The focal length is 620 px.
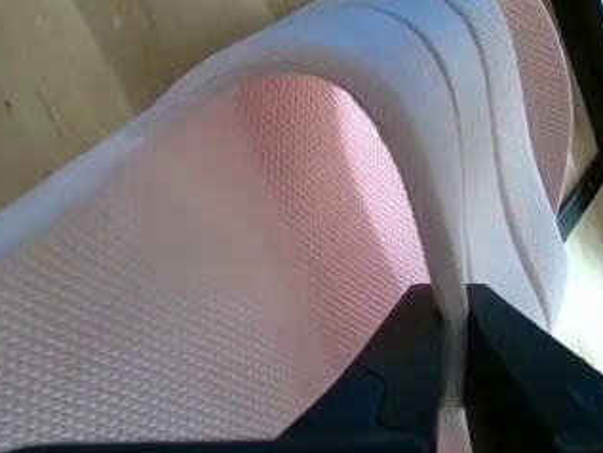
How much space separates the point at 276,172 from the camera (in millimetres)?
145

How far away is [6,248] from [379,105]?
2.65 inches

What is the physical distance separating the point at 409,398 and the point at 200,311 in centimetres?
7.7

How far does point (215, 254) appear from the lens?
138 millimetres

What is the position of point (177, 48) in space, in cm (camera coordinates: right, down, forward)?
(-2.6, -3.8, 13.7)

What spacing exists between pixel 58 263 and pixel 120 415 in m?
0.03

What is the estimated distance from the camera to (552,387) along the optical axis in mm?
67

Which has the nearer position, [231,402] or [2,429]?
[2,429]

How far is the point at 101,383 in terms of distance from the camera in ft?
0.40

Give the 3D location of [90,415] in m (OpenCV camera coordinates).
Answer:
(-0.038, 0.035, 0.121)

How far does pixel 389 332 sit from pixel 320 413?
0.02 meters

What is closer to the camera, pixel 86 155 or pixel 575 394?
pixel 575 394

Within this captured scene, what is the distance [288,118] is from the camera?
0.14m

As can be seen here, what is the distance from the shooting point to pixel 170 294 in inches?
5.19

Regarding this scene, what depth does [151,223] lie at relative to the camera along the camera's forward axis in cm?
12.9

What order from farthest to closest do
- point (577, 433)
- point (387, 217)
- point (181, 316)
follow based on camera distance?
1. point (387, 217)
2. point (181, 316)
3. point (577, 433)

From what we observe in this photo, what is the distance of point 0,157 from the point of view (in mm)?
115

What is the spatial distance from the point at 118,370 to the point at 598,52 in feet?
0.73

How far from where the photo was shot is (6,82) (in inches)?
4.56

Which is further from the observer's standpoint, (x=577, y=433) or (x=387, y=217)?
(x=387, y=217)

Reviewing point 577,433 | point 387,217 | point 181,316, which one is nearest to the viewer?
point 577,433

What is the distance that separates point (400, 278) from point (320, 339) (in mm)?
25

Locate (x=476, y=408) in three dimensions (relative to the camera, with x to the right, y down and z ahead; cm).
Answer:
(2.4, 2.5, 8.3)
